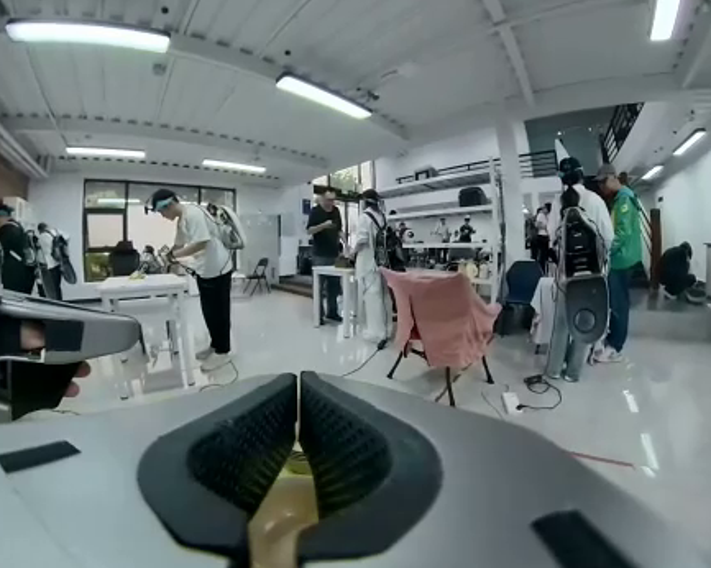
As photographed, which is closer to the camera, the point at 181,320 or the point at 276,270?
the point at 181,320

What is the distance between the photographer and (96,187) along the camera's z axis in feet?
9.603

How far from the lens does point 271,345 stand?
98.69 inches

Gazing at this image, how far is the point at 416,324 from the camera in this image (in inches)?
63.63

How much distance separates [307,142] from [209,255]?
10.418 feet

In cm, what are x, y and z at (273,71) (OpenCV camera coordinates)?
(-71.9, -210.4, 184.4)

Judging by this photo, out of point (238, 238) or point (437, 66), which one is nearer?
point (238, 238)

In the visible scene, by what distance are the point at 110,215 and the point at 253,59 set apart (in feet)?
13.873

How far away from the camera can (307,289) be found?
5.042 meters

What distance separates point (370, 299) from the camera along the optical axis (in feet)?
8.517

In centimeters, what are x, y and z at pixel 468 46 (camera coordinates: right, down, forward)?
(125.4, -222.1, 178.1)

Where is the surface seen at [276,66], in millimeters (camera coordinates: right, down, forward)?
(-694, -2193, 1863)

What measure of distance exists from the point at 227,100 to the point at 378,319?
10.357 ft

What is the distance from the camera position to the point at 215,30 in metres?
1.228

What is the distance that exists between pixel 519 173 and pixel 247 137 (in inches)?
159.61

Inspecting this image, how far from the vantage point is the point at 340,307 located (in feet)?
11.736

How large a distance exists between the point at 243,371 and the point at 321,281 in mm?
1601

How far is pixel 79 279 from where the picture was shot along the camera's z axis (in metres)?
2.979

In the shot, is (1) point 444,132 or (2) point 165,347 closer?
(2) point 165,347

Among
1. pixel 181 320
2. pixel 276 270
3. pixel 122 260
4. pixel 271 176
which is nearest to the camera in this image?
pixel 181 320

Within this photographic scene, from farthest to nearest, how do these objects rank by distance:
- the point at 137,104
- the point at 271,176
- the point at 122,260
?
the point at 271,176
the point at 122,260
the point at 137,104

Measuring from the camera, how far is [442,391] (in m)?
1.756

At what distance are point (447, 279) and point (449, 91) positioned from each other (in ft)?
8.980
